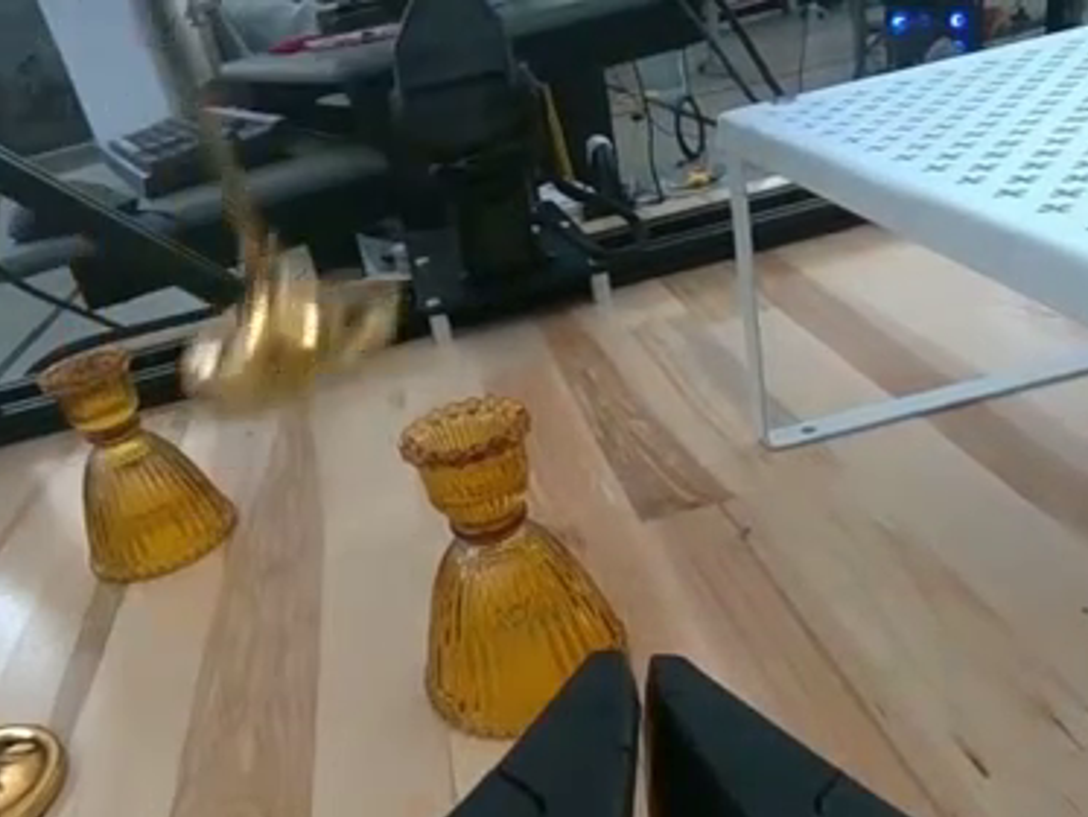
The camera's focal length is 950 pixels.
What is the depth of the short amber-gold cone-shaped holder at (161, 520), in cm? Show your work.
Real size ≈ 10.0 cm
Edges: (109, 349), (172, 571)
Size in the image = √((172 − 109)² + (571 − 349)²) = 231 px
Depth = focal length × real size ÷ size in the image = 950 × 10.0 ÷ 231 = 41.1 cm
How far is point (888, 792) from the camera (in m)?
0.246
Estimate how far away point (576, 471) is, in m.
0.424
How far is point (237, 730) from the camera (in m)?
0.319
